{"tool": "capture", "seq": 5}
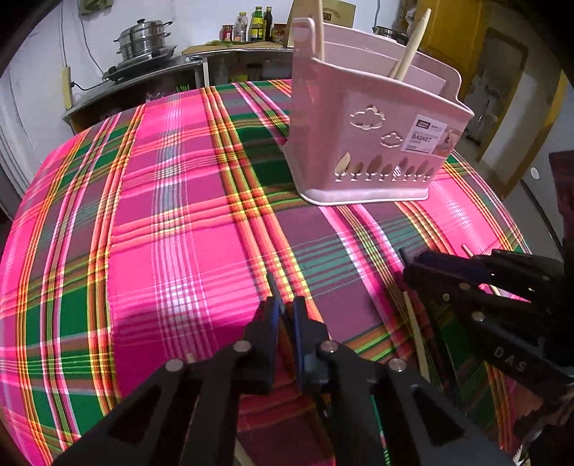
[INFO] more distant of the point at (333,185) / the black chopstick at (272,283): point at (333,185)
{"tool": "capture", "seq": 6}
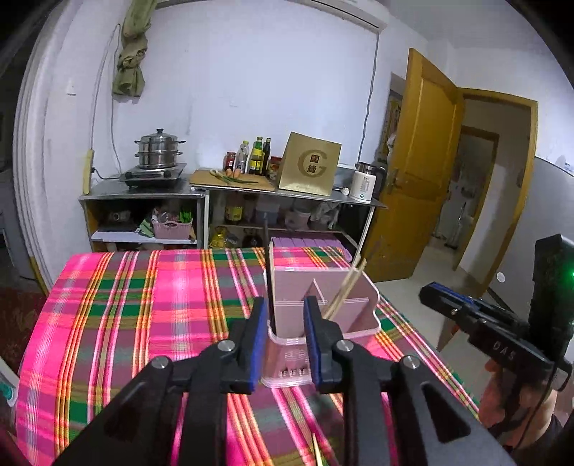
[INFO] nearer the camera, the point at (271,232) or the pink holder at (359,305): pink holder at (359,305)
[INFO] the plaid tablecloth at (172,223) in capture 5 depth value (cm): 15
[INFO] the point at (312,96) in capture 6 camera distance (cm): 128
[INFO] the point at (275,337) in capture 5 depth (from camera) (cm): 9
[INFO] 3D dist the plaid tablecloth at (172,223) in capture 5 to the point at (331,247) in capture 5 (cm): 12
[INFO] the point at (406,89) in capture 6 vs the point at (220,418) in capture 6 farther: point at (406,89) in capture 6
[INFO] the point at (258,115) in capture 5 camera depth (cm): 26
